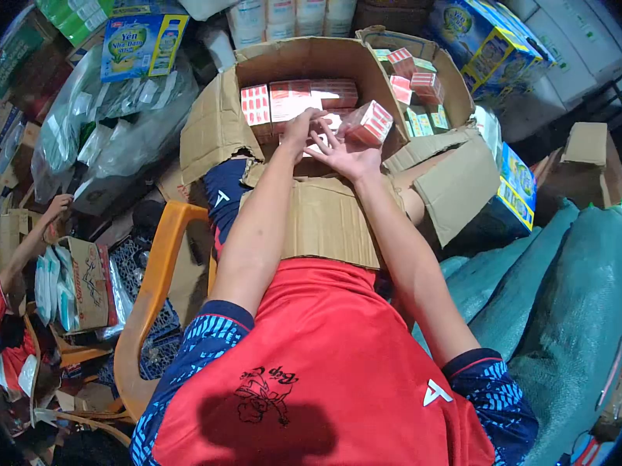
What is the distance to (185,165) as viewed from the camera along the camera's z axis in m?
0.48

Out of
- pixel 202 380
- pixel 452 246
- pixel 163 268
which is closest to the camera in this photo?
pixel 202 380

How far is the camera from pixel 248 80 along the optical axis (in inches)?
21.92

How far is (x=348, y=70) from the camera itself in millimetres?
588

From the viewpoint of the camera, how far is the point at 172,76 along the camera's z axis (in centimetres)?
54.1

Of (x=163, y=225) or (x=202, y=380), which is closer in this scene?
(x=202, y=380)

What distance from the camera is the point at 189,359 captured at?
19.0 centimetres

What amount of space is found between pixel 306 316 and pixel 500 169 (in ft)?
2.34

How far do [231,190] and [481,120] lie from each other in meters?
0.78

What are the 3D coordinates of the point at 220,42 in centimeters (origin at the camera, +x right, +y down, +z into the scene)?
(-34.7, -72.3, 64.4)

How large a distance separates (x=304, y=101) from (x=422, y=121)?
390 mm

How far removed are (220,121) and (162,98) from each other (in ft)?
1.21

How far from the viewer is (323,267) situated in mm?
347

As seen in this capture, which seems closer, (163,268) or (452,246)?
(163,268)

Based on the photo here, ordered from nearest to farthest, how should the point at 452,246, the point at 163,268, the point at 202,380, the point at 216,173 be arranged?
the point at 202,380, the point at 163,268, the point at 216,173, the point at 452,246

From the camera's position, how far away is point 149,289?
0.36m

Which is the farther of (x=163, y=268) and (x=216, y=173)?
(x=216, y=173)

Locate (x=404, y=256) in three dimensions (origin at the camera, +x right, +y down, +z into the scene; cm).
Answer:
(14.8, 3.6, 35.7)

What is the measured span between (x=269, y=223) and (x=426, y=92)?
2.217 feet

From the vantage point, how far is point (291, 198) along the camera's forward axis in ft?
1.32

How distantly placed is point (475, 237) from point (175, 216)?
897 mm

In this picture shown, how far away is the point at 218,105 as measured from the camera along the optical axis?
0.47 meters

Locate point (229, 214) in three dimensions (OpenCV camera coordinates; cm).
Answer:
(-15.2, -3.4, 42.6)
